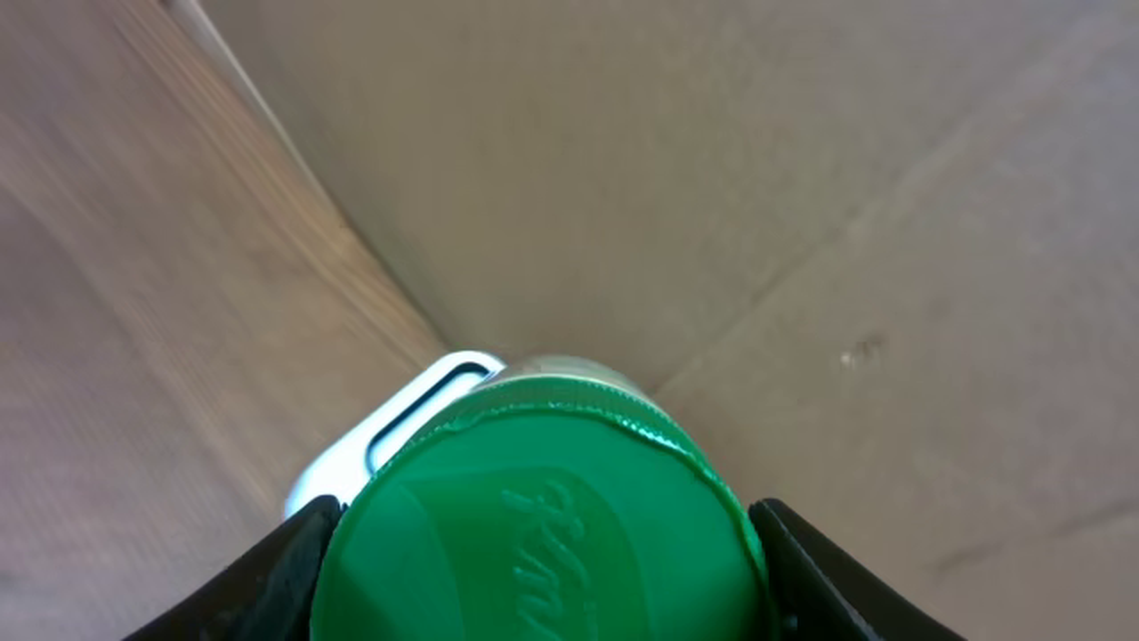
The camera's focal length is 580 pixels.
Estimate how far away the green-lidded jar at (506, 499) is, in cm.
8.0
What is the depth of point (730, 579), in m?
0.079
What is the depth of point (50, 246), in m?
0.349
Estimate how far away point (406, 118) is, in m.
0.406
